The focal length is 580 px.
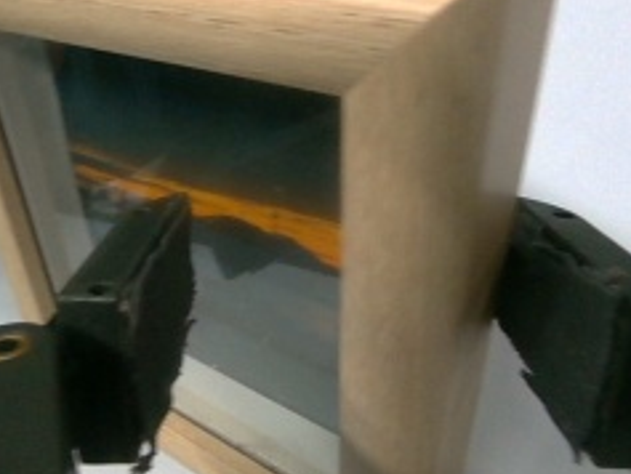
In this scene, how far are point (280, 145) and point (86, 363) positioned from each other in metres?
0.04

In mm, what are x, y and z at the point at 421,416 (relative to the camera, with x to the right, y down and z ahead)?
(14, 23, 76)

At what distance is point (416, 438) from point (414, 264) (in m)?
0.03

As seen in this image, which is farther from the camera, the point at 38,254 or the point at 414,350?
the point at 38,254

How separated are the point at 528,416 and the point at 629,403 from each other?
7.9cm

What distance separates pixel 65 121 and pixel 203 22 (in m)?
0.05

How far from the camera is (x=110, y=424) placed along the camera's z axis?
6.9cm

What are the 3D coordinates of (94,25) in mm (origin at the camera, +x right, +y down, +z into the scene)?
(-30, -28, 75)

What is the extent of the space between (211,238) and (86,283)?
0.097 ft

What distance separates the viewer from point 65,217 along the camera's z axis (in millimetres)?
124

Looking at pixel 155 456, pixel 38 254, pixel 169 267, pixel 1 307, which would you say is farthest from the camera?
pixel 1 307

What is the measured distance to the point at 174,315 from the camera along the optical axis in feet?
0.26

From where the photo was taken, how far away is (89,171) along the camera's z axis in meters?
0.11

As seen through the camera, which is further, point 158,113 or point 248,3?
point 158,113

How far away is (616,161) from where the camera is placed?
0.596 feet

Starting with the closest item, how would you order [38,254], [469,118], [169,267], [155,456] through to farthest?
1. [469,118]
2. [169,267]
3. [38,254]
4. [155,456]

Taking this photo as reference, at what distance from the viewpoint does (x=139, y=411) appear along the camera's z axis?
6.9cm

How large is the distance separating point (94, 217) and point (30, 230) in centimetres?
2.4

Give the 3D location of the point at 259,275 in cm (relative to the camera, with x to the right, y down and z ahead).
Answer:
(-0.9, 0.6, 9.2)

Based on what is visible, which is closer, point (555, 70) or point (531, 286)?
point (531, 286)

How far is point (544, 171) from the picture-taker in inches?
7.30

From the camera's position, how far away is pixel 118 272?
0.231 feet

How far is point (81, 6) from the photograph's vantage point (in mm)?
74
